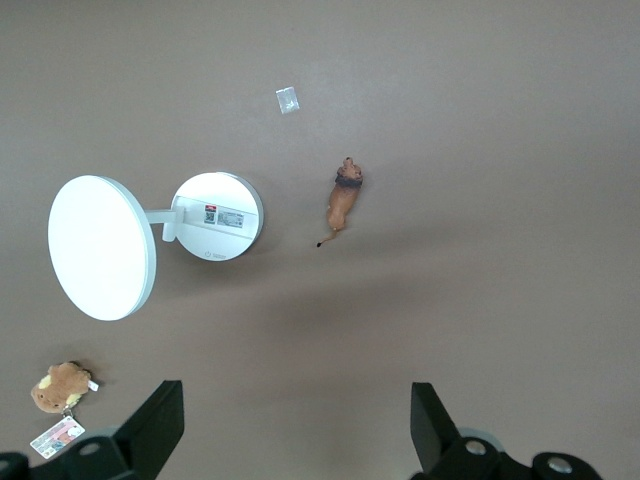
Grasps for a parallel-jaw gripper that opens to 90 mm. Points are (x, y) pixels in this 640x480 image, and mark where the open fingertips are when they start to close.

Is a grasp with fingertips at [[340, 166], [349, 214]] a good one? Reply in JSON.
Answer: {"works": false, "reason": "finger_hits_object"}

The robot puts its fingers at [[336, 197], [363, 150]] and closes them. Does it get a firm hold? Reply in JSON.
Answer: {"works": false, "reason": "slips"}

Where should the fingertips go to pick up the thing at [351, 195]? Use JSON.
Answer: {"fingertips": [[324, 189], [364, 199]]}

